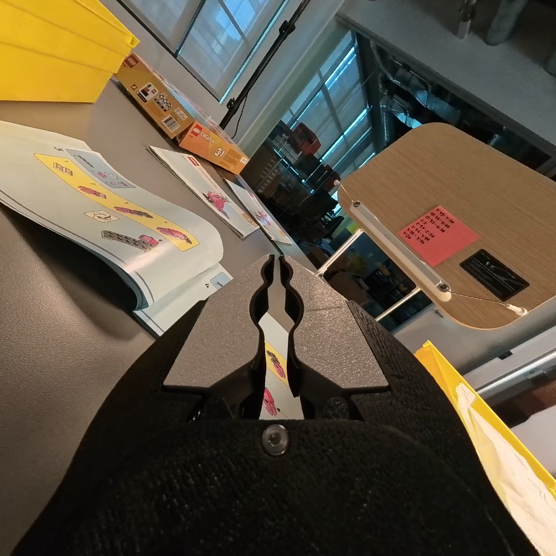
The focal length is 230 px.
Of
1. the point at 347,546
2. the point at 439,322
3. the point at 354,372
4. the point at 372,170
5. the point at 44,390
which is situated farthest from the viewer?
the point at 439,322

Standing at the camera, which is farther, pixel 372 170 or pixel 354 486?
pixel 372 170

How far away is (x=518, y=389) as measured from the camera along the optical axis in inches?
80.46

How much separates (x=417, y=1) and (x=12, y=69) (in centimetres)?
383.4

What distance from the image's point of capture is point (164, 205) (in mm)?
239

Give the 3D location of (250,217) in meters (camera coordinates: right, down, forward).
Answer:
(-0.059, -0.128, 0.496)

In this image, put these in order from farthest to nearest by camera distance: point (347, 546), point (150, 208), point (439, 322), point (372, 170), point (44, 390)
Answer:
point (439, 322) > point (372, 170) > point (150, 208) > point (44, 390) > point (347, 546)

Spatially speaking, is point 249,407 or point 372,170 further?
point 372,170

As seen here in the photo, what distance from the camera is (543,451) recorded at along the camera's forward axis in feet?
10.254

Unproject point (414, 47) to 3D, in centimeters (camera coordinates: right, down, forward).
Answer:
(140.8, -238.1, 241.1)

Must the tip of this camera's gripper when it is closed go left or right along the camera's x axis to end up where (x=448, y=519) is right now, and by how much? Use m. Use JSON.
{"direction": "right", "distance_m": 0.029}

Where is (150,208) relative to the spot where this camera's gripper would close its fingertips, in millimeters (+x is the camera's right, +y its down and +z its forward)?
(-119, -51, 64)

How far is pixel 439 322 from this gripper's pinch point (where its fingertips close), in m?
4.098

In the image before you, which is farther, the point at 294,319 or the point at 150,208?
the point at 150,208

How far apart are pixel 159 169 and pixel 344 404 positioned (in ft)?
1.259

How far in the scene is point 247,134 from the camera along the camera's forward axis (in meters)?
3.266

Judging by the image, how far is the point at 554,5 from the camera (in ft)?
6.282

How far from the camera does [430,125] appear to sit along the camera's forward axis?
431 mm

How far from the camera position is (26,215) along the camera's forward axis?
14.0 centimetres

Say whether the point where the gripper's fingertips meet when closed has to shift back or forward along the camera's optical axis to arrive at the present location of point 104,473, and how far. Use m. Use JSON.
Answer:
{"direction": "back", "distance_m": 0.105}

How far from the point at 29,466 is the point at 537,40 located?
11.936ft

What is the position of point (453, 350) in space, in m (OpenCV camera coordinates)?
(2.531, 1.048, 3.356)

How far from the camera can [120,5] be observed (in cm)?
199.5

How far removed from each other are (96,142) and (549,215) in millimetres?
585

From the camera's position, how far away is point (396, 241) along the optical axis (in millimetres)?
363

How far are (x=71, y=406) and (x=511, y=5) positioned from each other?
333.1 centimetres

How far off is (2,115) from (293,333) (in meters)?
0.294
